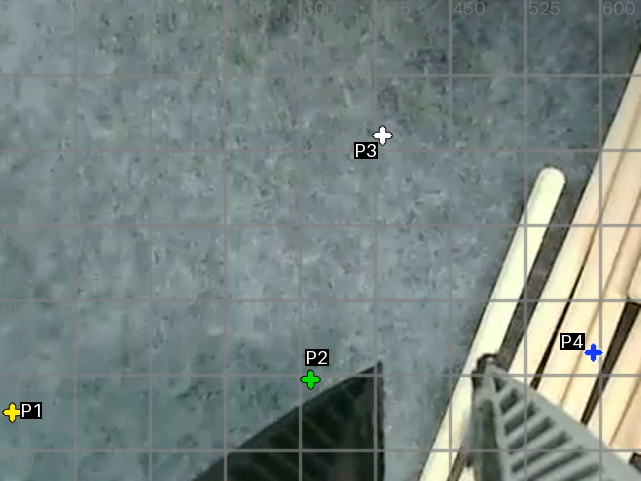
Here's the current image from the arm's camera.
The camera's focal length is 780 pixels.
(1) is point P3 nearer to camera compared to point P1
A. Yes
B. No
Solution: A
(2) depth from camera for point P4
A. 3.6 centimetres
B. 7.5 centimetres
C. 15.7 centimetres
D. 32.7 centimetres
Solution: C
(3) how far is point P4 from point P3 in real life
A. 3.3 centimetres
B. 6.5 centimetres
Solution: B
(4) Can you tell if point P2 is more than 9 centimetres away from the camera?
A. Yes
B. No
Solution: A
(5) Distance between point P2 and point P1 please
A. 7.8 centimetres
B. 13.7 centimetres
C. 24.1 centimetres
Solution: A
